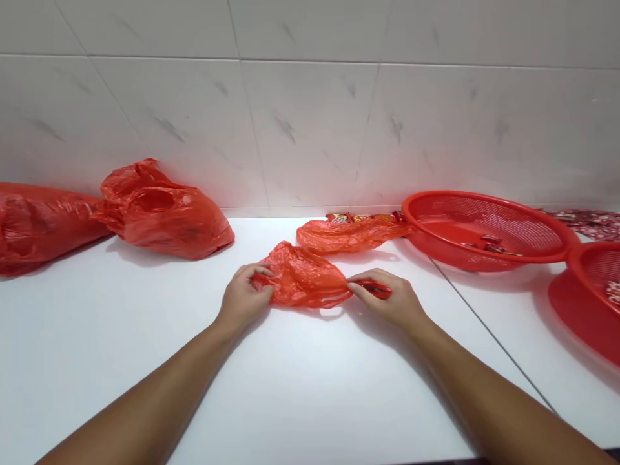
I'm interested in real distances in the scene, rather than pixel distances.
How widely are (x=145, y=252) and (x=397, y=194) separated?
71.7cm

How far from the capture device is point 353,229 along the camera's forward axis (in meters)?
0.562

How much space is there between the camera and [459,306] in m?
0.390

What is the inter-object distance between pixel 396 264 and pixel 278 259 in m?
0.280

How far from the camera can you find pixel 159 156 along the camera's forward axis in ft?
1.618

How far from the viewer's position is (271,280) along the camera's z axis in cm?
41.5

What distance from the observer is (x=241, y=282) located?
1.127 ft

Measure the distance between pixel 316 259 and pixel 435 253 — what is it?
306 millimetres

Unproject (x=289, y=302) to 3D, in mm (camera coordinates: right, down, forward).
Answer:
(-37, 168, 372)

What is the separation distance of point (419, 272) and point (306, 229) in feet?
1.016

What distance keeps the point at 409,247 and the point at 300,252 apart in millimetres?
292

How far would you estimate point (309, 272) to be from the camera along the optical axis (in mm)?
434

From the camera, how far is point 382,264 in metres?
0.480

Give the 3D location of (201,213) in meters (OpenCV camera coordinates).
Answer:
(-0.232, -0.054, 0.443)

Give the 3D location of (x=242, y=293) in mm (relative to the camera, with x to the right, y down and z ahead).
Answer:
(-106, 129, 325)

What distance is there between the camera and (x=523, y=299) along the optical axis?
0.404m

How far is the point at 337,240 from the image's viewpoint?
554mm
